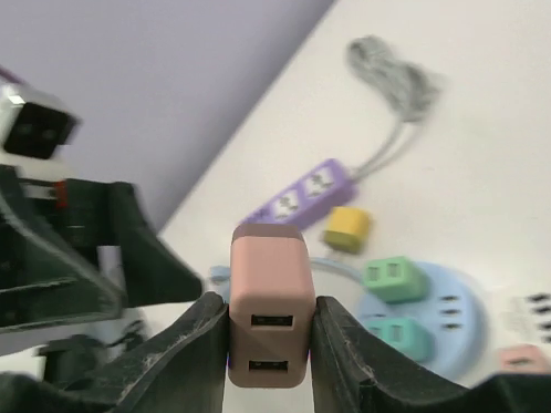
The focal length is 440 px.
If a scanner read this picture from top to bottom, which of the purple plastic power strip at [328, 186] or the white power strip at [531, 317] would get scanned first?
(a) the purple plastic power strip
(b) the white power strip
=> a
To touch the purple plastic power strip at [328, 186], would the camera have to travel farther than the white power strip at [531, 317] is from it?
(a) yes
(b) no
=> a
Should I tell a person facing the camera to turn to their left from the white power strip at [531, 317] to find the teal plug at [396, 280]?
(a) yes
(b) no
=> b
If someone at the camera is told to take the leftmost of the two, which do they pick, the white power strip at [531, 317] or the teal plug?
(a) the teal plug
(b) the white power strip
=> a
